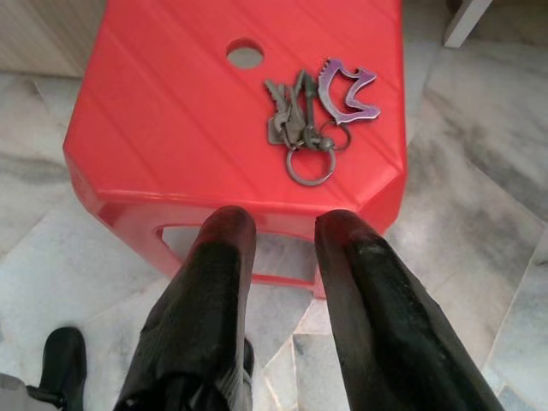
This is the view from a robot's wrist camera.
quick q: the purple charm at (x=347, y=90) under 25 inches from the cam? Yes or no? yes
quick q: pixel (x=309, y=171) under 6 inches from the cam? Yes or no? no
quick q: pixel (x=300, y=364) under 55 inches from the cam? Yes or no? yes
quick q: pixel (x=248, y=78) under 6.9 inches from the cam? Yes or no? no
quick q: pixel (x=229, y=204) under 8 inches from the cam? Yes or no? no
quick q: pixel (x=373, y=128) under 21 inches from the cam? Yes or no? yes
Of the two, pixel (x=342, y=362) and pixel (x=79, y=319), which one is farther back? pixel (x=79, y=319)
